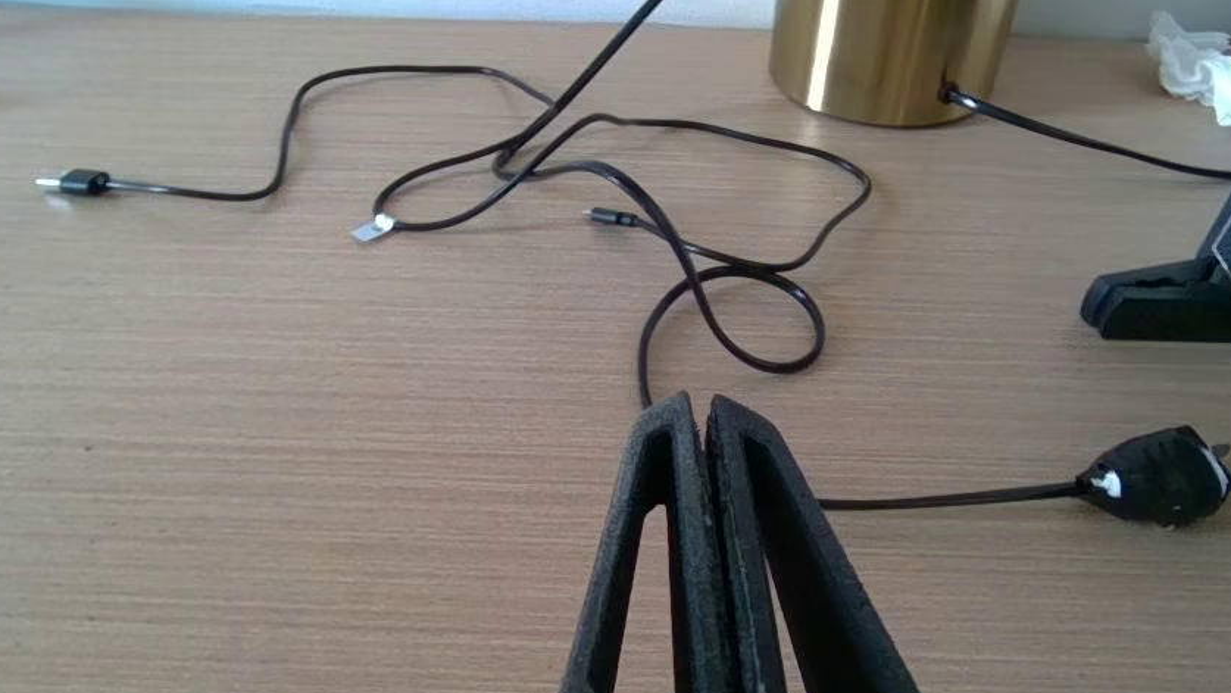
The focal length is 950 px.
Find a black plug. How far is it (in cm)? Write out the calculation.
Position in the image: (1156, 480)
Edge pixels: (1142, 436), (1186, 524)
Size in the image = √((1186 − 1142)² + (524 − 436)²) = 98 px
Real size ≈ 3.1 cm
Depth = focal length × real size ÷ size in the image = 950 × 3.1 ÷ 98 = 30.1 cm
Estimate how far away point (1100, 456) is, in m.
0.308
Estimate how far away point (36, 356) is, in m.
0.359
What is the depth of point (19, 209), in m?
0.424
